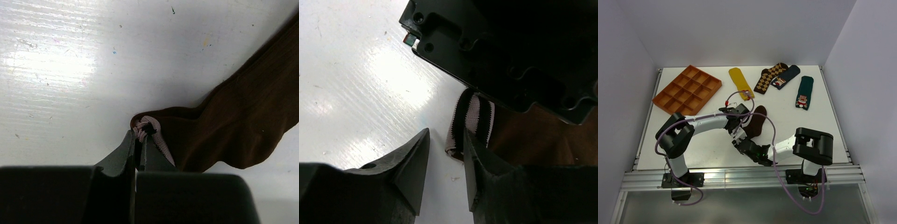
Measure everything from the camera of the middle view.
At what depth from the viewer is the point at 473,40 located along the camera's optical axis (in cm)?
6.5

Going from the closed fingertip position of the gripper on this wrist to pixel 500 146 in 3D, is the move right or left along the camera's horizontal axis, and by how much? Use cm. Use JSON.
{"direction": "right", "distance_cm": 4.8}

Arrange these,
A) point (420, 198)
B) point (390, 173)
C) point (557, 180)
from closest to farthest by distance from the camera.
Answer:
point (557, 180) < point (390, 173) < point (420, 198)

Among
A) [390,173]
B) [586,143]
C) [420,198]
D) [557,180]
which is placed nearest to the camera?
[557,180]

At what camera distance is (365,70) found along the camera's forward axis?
16.6 centimetres

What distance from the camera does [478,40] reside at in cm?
6.5

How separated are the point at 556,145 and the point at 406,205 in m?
0.146

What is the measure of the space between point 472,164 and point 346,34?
0.169 meters

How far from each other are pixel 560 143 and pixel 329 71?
21.9 centimetres

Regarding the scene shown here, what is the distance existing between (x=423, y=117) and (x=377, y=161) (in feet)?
0.275

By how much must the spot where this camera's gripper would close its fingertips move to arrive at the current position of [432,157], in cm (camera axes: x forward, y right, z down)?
(0.9, -1.2, 2.2)

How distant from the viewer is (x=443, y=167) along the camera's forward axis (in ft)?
0.518

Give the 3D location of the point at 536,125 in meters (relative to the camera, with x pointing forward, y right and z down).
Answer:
(0.170, 0.078, 0.013)

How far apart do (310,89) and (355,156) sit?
0.231 feet

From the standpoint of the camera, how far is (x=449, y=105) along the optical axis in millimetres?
169

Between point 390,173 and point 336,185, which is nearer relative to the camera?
point 336,185

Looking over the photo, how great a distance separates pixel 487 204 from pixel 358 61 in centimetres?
16.3

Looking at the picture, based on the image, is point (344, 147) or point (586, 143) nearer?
point (344, 147)

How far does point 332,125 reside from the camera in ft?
0.503

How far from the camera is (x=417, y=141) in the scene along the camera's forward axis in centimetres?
11.3

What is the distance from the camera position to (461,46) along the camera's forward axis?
0.067m

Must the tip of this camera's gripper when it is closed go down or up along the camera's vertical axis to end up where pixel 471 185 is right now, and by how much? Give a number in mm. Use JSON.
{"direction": "down", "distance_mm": 18}

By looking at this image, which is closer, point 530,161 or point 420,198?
point 420,198

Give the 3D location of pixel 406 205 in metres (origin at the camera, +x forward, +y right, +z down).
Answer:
(0.081, -0.020, 0.042)

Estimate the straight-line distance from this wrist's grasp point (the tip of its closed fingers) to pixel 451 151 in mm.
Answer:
16

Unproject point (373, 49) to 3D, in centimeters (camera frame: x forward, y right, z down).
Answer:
(17.0, -7.3, -5.8)

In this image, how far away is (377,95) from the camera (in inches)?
6.41
